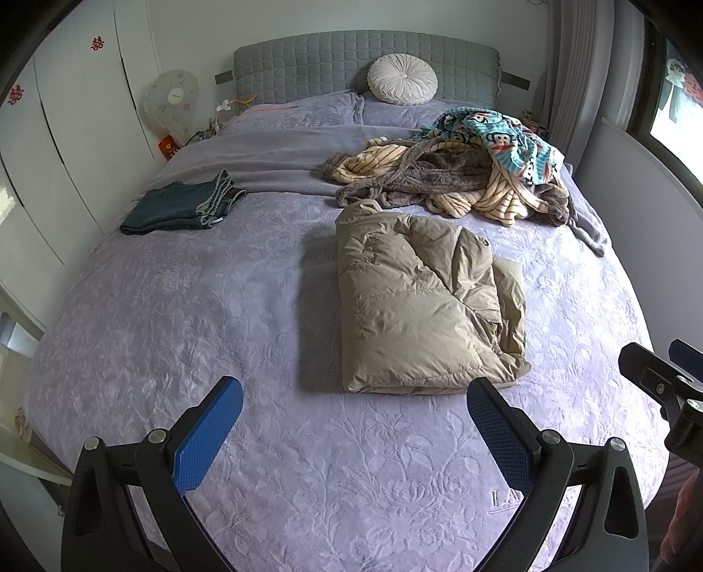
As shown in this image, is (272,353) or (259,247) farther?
(259,247)

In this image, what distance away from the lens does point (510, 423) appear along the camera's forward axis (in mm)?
75

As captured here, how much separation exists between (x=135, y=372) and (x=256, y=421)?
286 mm

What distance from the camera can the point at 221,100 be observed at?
141.9cm

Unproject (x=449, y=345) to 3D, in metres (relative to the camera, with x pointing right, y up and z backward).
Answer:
(0.118, -0.056, -0.318)

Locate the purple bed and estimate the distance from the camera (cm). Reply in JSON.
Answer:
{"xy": [176, 308], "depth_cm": 47.1}

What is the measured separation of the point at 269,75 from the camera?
3.785 feet

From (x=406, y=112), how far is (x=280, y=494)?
1.438 meters

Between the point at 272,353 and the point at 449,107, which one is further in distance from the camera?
the point at 449,107

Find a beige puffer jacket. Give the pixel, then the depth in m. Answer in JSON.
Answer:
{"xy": [422, 304], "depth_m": 0.355}

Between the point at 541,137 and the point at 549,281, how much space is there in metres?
1.494

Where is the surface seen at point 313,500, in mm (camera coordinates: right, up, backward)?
(-54, -267, -289)

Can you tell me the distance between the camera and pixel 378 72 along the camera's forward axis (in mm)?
1021

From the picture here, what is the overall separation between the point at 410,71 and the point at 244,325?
1431 mm

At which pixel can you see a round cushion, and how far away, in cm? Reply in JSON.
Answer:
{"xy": [402, 79], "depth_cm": 101.9}

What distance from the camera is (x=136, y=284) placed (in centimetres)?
51.1

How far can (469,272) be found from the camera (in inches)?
15.01

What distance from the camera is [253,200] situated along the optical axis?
0.693m

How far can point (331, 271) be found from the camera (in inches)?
20.66
